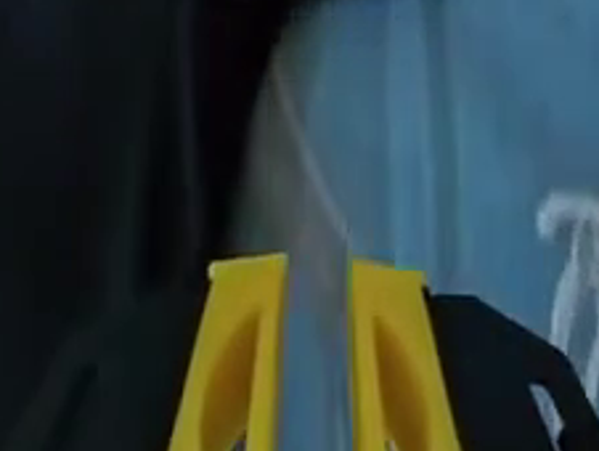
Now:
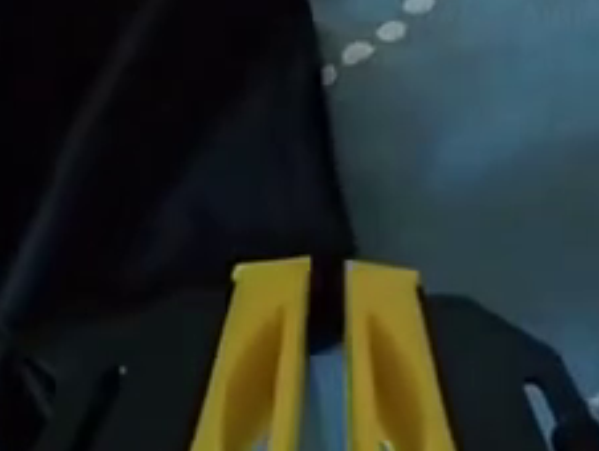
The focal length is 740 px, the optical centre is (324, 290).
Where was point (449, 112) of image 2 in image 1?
out of view
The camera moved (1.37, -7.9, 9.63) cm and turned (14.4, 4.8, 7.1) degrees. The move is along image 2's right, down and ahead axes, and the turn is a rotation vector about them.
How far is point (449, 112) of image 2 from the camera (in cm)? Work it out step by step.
In image 1: out of view, so can't triangulate
Depth ≈ 24.1 cm
